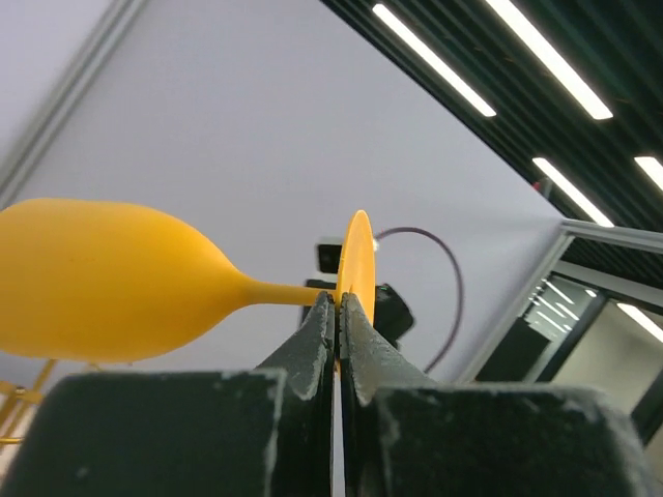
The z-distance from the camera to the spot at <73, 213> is 15.2 centimeters.
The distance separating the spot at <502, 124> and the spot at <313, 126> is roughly 296.6 centimeters.
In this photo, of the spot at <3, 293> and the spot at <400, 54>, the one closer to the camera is the spot at <3, 293>.
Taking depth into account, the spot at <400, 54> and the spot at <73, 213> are 345.2 centimeters apart.
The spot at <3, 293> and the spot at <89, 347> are 3.3 centimeters apart.
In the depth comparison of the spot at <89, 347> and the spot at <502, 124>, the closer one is the spot at <89, 347>.
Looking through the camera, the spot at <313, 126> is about 81.4 centimeters away.
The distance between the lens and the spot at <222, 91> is 76.2 centimeters.
